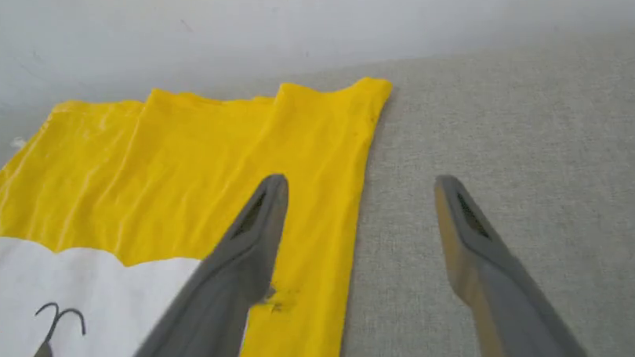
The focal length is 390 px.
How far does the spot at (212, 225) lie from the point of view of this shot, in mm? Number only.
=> 260
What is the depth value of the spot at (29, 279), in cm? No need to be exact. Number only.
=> 28
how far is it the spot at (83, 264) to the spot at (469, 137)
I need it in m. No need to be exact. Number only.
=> 0.26
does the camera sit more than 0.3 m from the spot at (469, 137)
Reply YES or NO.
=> NO
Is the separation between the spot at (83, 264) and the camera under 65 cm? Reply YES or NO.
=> YES
